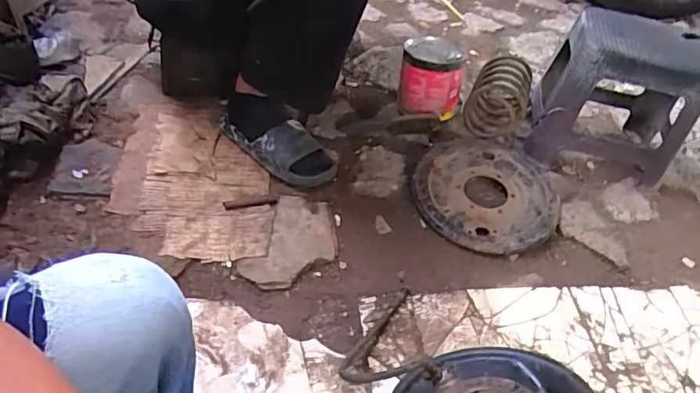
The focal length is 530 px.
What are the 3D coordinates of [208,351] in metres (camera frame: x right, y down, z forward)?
(-0.221, 0.242, 0.830)

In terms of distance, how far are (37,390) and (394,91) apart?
4.004 feet

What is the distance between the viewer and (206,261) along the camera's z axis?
931 millimetres

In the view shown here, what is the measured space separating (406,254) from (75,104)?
715mm

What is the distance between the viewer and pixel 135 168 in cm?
103.9

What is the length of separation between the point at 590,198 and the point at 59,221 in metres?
1.053

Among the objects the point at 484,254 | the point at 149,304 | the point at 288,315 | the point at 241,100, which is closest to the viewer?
the point at 149,304

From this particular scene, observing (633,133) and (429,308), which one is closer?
(429,308)

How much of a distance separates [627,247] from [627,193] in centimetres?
17.7

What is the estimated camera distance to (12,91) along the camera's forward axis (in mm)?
1005

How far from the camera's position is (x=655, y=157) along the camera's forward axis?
47.36 inches

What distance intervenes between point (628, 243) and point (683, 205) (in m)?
0.242

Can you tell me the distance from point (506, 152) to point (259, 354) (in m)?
0.701

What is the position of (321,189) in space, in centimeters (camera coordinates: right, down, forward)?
(-5.9, -1.4, 109.4)

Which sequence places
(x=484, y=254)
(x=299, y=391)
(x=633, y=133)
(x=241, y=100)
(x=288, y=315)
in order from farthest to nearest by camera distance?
(x=633, y=133) > (x=241, y=100) > (x=484, y=254) > (x=288, y=315) > (x=299, y=391)

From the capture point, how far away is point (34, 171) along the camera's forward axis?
97.5cm

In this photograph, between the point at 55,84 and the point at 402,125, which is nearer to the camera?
the point at 55,84

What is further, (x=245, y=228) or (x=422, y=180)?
(x=422, y=180)

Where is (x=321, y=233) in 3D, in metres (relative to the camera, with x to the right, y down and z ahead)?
(-0.054, 0.071, 1.007)

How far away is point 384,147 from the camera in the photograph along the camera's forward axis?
1.227m

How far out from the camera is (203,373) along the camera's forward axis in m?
0.801

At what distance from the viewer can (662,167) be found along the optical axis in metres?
1.209

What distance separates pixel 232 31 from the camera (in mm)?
968
